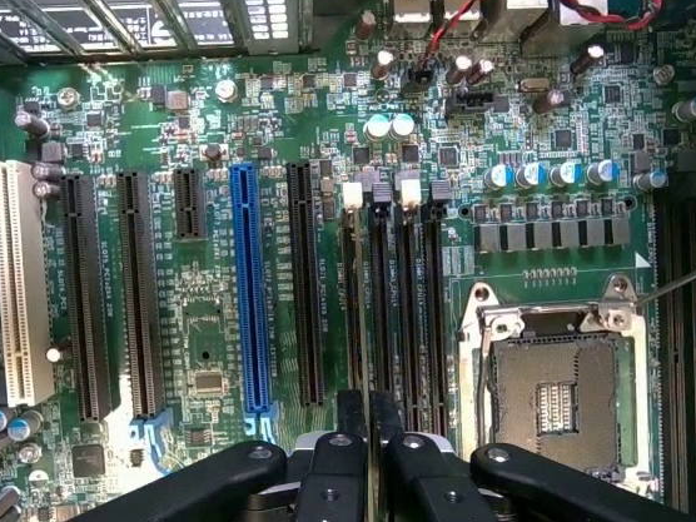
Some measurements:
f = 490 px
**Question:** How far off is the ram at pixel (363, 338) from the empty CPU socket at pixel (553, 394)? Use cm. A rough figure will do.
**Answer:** 8

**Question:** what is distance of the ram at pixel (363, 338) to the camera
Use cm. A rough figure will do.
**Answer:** 19

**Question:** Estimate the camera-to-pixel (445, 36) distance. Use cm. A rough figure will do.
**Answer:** 19

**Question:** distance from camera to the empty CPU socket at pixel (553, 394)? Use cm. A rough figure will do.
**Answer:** 20

